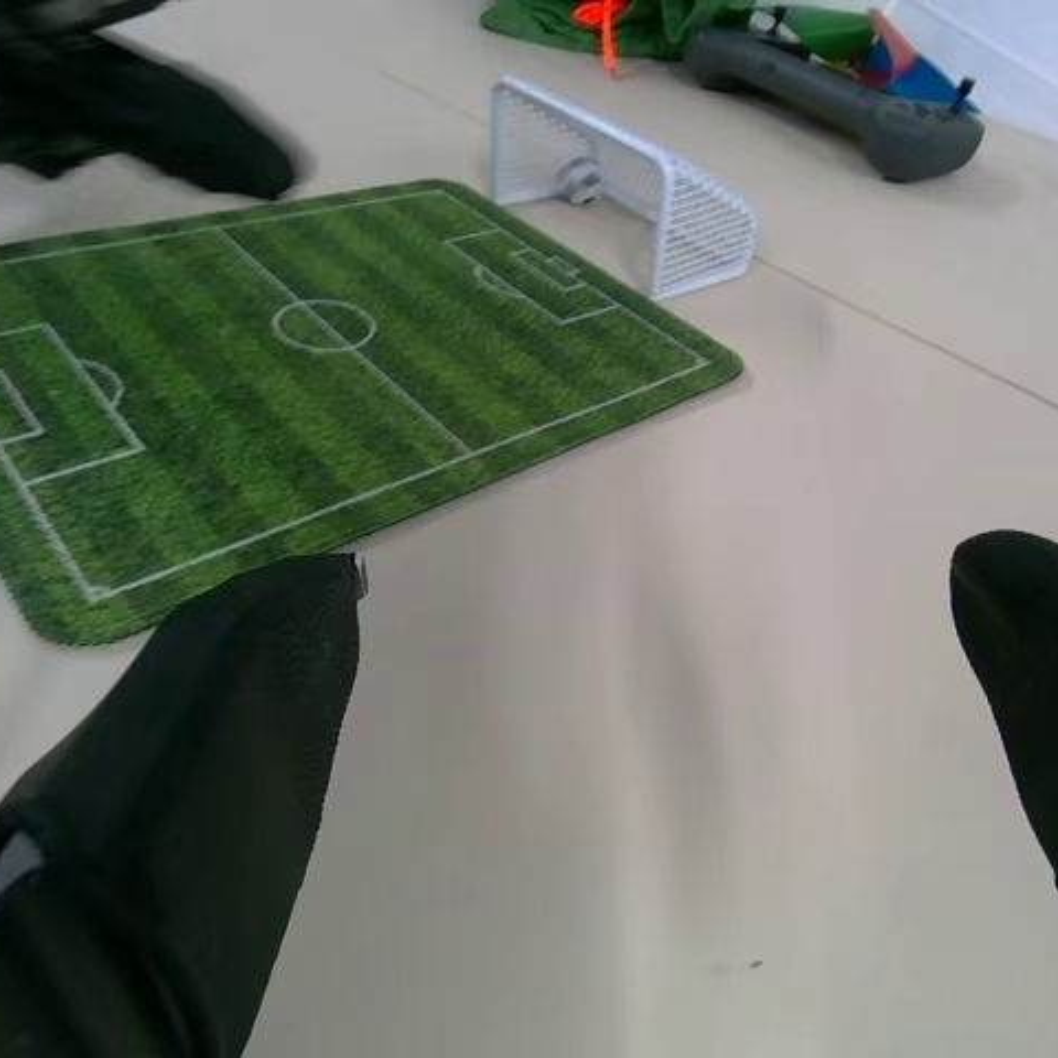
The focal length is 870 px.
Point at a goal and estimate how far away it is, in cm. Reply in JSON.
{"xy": [635, 203], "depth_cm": 40.2}
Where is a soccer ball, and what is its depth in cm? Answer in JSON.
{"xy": [578, 181], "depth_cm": 40.9}
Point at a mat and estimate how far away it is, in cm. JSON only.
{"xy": [267, 375], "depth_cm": 26.5}
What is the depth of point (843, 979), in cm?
15.4
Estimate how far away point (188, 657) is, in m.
0.069
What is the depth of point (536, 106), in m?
0.361
